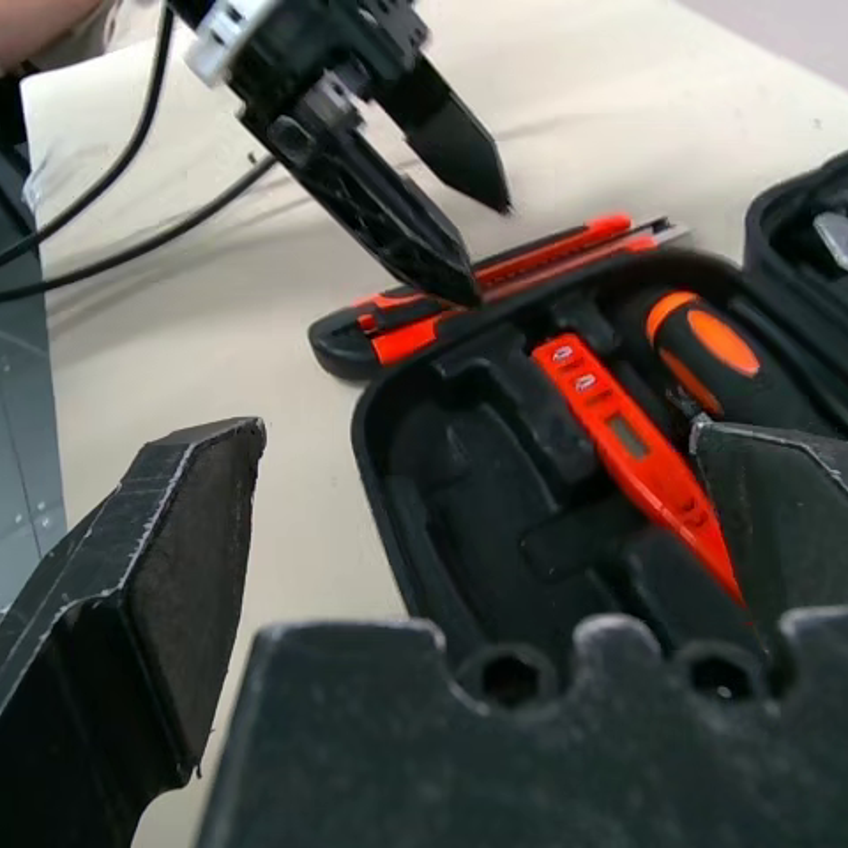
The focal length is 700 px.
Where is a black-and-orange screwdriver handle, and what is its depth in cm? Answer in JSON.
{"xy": [730, 375], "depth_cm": 20.8}
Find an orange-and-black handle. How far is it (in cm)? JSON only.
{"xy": [640, 458], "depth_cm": 20.0}
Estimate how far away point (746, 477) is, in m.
0.088
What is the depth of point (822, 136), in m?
0.294
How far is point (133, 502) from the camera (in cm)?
6.7
